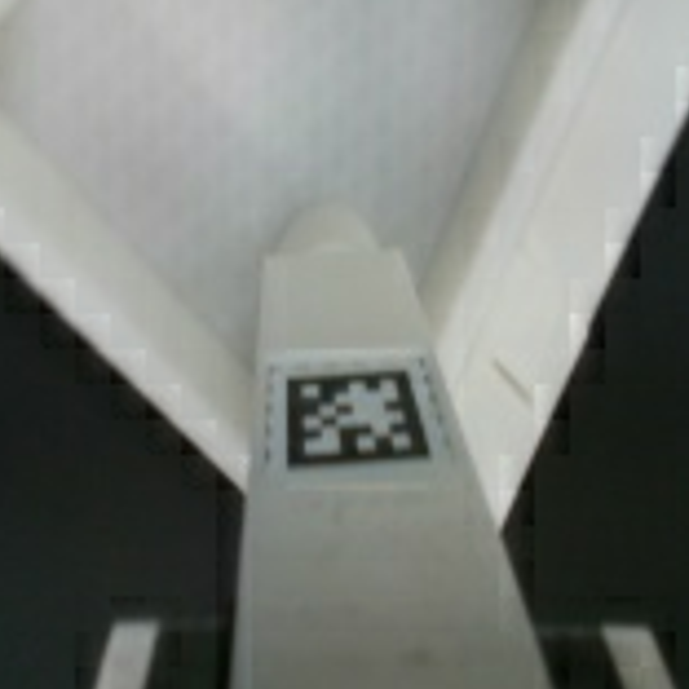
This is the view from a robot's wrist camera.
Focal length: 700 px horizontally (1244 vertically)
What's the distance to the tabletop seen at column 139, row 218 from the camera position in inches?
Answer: 6.9 inches.
